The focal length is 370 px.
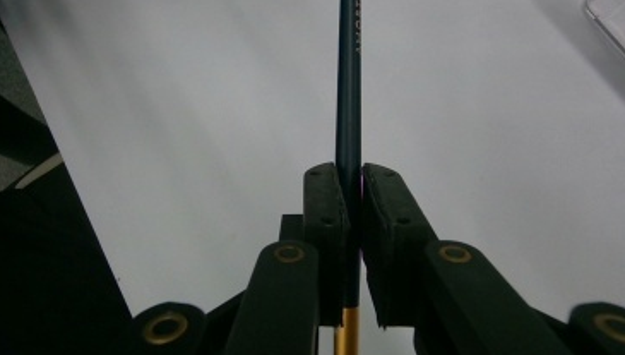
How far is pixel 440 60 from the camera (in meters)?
0.206

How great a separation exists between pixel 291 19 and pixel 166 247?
0.153 m

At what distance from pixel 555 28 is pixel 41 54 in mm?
316

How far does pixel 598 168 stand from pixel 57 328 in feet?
1.092

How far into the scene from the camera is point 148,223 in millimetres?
215

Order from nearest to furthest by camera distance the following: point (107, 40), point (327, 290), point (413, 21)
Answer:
point (327, 290) → point (413, 21) → point (107, 40)

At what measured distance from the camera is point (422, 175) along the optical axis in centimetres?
19.7

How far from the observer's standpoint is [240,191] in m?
0.210

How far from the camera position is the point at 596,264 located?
0.583 feet

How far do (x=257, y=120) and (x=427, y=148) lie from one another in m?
0.097

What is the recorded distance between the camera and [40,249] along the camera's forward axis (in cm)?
28.4

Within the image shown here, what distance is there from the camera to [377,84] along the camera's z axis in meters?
0.209

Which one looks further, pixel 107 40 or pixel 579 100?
pixel 107 40

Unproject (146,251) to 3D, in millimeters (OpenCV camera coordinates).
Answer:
(-95, 42, 213)

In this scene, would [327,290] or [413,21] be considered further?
[413,21]

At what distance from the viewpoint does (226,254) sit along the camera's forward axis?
0.205 metres

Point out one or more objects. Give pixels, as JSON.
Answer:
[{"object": "pencil", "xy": [348, 69]}]

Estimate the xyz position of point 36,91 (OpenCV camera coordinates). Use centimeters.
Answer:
(-18.0, -5.6, 24.1)
